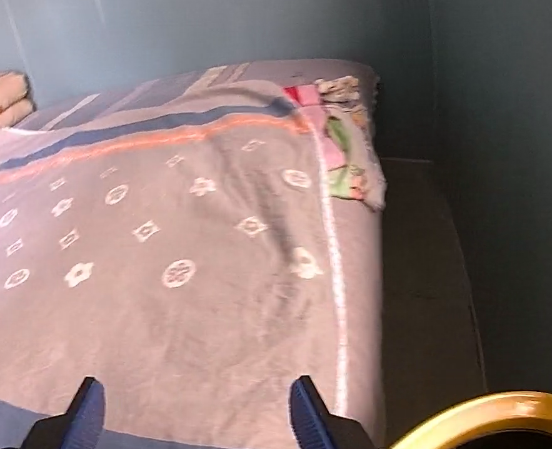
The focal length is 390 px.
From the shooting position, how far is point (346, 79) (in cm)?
91.6

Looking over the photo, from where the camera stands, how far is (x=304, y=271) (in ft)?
1.37

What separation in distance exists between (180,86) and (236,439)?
1409 mm

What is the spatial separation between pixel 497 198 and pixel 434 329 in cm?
37.5

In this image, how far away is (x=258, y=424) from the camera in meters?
0.28

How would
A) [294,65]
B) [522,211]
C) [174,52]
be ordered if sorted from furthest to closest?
[174,52] > [294,65] > [522,211]

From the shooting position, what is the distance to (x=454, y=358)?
85.2cm

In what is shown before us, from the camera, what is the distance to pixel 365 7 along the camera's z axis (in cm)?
138.0

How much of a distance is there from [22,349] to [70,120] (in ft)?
4.19

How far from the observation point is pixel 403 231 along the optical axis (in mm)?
1301

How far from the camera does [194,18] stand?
5.018ft

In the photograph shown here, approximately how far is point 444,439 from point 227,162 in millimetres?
542

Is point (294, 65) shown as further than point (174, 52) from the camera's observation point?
No

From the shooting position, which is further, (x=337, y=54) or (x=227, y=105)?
(x=337, y=54)

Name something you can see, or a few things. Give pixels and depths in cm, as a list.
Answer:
- small floral cloth (346,154): 66.9 cm

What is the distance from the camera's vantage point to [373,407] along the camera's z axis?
1.105ft

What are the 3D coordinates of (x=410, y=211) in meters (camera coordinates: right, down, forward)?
(0.508, -0.063, 1.391)

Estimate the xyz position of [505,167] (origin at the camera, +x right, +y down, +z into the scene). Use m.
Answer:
(0.545, -0.152, 0.784)
